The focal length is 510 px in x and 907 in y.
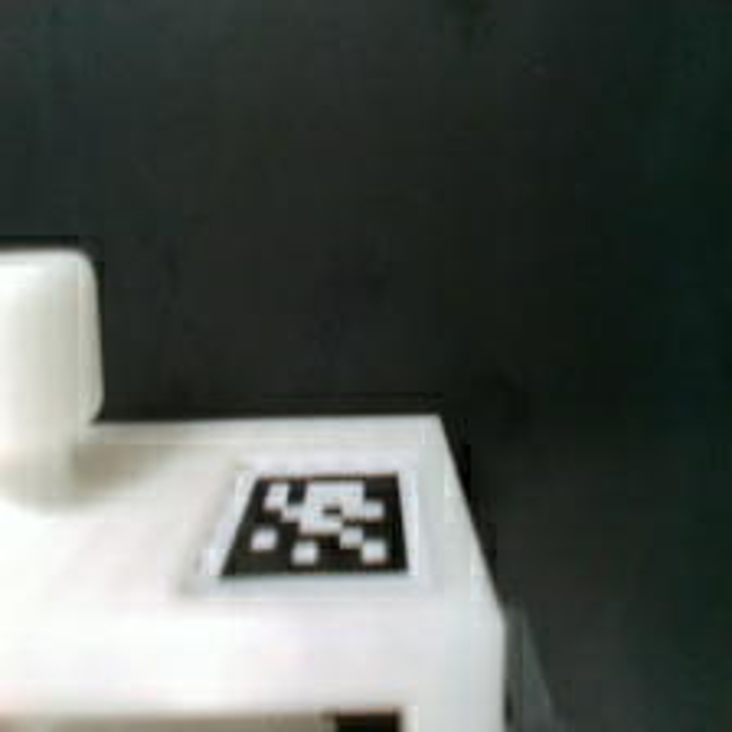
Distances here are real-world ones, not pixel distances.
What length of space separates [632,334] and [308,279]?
5.7cm

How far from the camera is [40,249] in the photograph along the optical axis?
0.297 feet

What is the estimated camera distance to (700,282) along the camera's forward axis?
0.296 feet

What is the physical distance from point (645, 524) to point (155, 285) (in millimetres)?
92

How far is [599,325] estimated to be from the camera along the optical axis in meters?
0.091

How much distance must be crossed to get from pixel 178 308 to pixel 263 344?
0.015 metres

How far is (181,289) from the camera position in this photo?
91 millimetres

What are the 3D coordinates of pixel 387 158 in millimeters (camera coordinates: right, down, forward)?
(3, -19, 88)

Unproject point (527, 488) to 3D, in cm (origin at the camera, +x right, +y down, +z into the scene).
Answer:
(2.9, 1.3, 9.4)

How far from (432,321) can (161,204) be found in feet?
0.159

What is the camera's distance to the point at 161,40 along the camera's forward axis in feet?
0.284

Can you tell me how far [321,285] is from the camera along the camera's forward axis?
0.091m

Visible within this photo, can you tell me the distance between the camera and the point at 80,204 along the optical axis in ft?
0.294

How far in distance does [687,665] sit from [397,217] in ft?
0.239

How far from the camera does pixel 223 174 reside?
0.089 meters

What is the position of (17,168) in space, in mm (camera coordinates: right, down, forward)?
(-61, -19, 89)

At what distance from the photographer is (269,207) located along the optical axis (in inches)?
3.52
